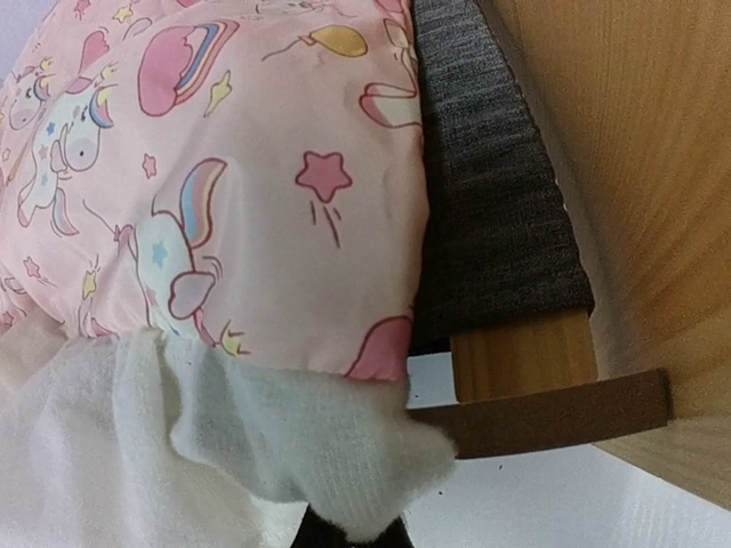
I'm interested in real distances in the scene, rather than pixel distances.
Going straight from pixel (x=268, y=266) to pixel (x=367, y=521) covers 5.5 cm.
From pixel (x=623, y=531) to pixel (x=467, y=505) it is 6.5 cm.
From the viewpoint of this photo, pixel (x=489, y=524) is 12.7 cm away.
